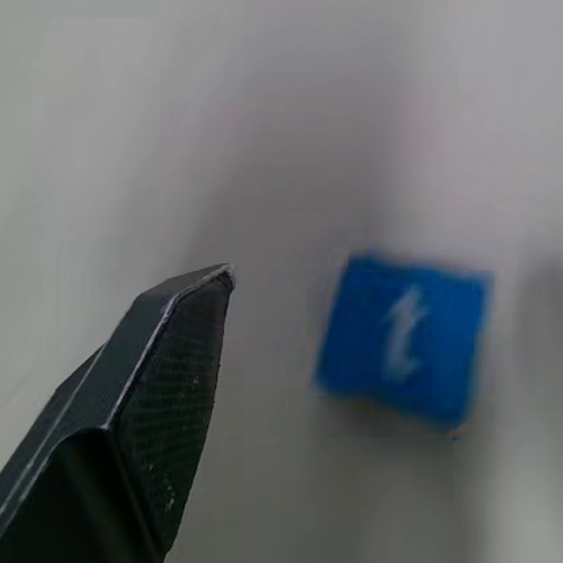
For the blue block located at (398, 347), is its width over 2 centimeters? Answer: yep
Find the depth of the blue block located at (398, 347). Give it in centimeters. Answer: 10.6 centimeters
